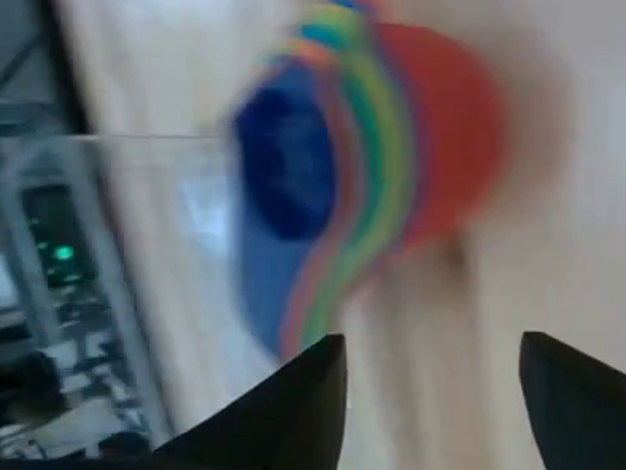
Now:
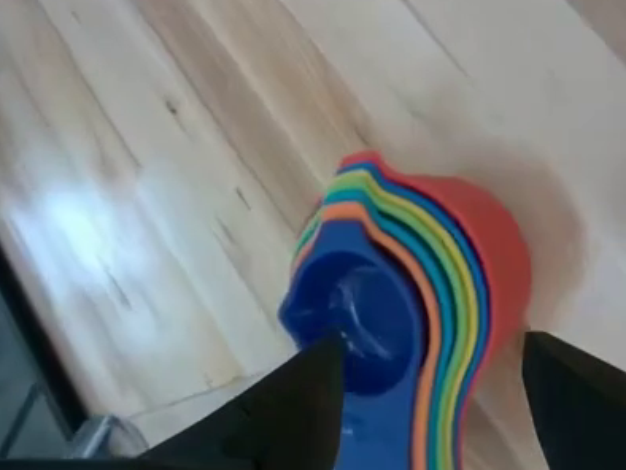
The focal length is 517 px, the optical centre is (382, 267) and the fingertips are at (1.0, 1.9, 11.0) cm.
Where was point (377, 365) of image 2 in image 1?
[302, 211]
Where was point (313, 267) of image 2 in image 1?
[267, 95]
